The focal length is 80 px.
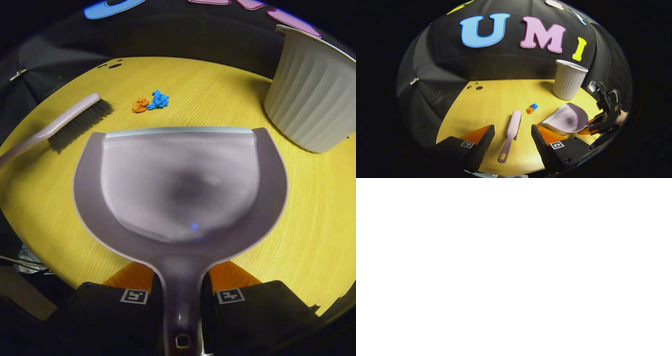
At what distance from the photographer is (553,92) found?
0.517 meters

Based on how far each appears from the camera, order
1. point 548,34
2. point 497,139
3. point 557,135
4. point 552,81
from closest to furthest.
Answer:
point 557,135, point 497,139, point 548,34, point 552,81

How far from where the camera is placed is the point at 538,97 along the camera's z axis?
1.517 feet

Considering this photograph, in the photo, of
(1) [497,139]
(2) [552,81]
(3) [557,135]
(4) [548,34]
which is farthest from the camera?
(2) [552,81]

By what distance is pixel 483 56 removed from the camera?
45.3cm

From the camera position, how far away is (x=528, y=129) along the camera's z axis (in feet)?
0.932

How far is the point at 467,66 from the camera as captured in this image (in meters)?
0.471

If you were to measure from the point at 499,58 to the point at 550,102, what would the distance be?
1.480 ft

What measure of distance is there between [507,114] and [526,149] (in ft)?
0.666

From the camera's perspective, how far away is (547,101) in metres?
0.432

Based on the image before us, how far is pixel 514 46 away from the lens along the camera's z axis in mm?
445

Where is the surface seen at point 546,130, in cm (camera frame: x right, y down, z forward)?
(5.8, 8.1, 11.4)

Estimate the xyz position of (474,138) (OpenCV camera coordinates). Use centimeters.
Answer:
(-5.8, 8.0, 8.4)

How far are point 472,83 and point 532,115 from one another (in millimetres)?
520

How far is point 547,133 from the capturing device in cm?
10.6

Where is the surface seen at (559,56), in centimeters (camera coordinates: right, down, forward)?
(37.1, -31.6, 51.0)

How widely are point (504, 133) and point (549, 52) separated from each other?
634mm

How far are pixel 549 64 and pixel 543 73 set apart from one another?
102 mm

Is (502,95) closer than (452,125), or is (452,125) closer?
(452,125)

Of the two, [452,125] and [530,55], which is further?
[530,55]

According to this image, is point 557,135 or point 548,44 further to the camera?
point 548,44

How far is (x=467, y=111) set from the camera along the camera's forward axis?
0.339 meters

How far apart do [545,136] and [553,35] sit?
660 mm
